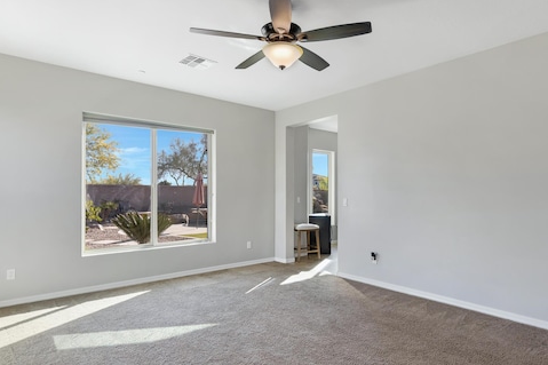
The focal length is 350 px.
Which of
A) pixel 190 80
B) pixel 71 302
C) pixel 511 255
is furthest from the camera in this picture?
pixel 190 80

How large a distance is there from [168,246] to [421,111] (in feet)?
13.2

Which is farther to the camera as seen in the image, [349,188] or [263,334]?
[349,188]

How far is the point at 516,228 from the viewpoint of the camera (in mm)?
3356

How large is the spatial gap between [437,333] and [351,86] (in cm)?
340

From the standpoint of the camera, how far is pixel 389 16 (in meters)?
3.06

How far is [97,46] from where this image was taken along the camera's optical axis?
3.83 metres

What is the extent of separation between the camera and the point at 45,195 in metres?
4.26

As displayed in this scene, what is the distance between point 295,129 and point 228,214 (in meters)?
2.25

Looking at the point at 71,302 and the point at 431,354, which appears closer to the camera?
the point at 431,354

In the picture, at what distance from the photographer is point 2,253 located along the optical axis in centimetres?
398

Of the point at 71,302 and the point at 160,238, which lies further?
the point at 160,238

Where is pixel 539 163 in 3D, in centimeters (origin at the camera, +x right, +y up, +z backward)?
(257, 18, -324)

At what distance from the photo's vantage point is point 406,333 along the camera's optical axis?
119 inches

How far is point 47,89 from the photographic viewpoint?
434 centimetres

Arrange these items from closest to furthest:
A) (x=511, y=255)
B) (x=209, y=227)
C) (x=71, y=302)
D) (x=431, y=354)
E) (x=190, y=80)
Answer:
(x=431, y=354)
(x=511, y=255)
(x=71, y=302)
(x=190, y=80)
(x=209, y=227)

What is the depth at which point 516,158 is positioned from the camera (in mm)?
3400

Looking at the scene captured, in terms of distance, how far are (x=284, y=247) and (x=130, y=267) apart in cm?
259

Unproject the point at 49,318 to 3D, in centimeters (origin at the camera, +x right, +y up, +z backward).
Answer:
(-226, -139, -355)

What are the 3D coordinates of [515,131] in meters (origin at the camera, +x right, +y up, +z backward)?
(2.44, 0.51, -3.42)

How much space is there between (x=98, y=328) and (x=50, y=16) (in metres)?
2.82

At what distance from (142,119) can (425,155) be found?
3.84 meters

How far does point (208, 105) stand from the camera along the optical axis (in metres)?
5.76
